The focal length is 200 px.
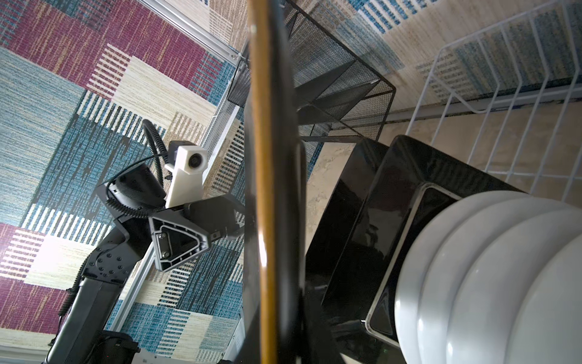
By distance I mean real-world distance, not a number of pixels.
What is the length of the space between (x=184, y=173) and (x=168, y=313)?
28.62 inches

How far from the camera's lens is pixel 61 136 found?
57.1 centimetres

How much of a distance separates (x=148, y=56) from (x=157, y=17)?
0.110m

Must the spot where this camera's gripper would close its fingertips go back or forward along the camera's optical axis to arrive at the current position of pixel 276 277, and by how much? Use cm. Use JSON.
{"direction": "back", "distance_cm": 3.2}

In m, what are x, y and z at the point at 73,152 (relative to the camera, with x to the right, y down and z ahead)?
(-0.614, -0.073, 0.585)

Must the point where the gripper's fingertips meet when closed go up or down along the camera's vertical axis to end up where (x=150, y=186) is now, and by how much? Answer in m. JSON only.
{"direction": "up", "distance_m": 0.041}

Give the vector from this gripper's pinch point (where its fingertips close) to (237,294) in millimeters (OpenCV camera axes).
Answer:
(-209, 387, 747)

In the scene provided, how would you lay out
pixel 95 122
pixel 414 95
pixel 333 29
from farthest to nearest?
1. pixel 95 122
2. pixel 414 95
3. pixel 333 29

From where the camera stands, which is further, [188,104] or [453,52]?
[188,104]

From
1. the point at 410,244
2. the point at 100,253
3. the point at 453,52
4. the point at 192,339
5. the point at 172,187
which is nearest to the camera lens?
the point at 410,244

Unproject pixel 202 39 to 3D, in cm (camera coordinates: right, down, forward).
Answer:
(-27.2, -41.4, 64.8)

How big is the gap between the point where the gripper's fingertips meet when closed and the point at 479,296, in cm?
14.3

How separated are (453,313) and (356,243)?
82mm

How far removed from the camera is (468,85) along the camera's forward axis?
378 millimetres

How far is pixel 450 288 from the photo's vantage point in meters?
0.157

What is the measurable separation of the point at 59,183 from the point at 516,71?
3.401 feet

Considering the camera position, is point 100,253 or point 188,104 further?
point 188,104

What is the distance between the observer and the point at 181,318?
0.773m

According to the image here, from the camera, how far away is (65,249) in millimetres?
610

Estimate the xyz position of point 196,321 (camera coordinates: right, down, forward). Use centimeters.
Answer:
(-35.4, 51.5, 79.7)

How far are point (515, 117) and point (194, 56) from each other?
0.794m

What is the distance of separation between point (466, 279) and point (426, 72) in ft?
1.278

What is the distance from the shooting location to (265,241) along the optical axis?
0.063 metres

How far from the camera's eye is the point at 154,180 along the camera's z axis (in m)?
0.321

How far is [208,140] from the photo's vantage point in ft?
2.232

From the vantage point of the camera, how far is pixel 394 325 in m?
0.192

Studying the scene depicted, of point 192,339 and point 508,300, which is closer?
point 508,300
